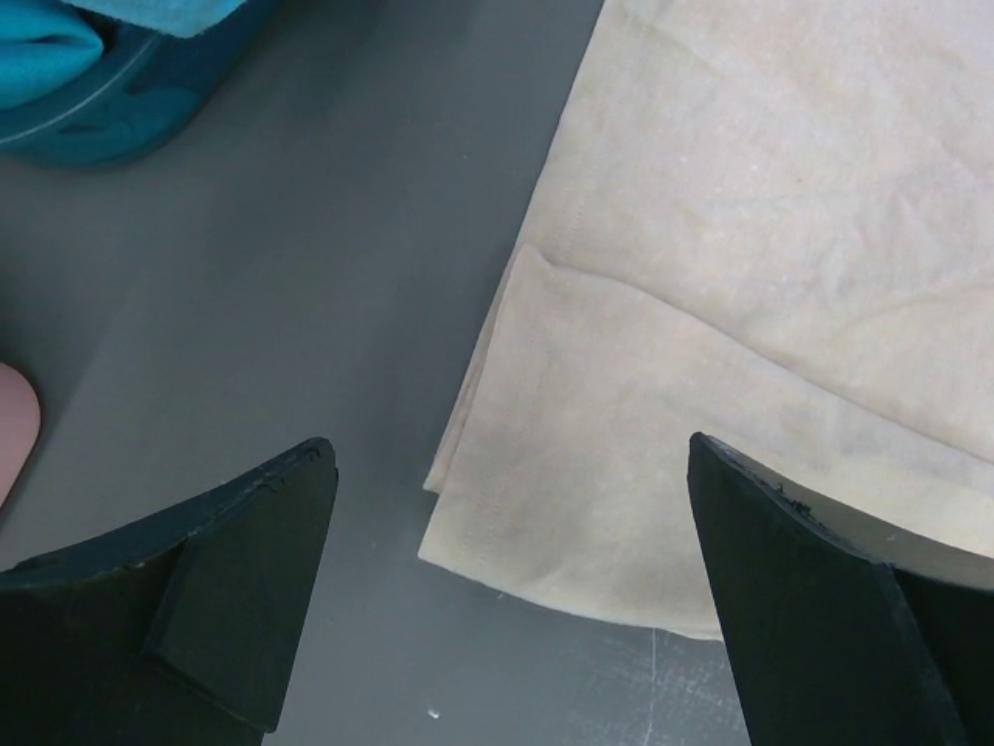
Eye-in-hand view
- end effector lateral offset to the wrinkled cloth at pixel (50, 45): left: 13.2 cm
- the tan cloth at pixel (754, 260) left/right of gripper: right
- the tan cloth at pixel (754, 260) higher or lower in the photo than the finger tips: higher
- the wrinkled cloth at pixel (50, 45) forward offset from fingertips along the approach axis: 10.0 cm
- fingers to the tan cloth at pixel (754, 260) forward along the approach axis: 11.3 cm
